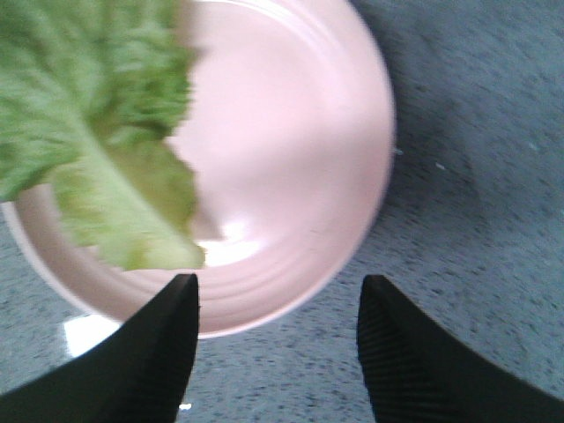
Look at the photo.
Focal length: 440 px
Measured only along the gripper's pointing direction, how far away from the fingertips is the pink plate, in centimetres? Leave out the unit.
12.5
What's the left-right and up-down distance between where the gripper is pointing and the pink plate, in centimetres? Leave out the unit. Use signs: + is right and down.
(0.4, -1.9)
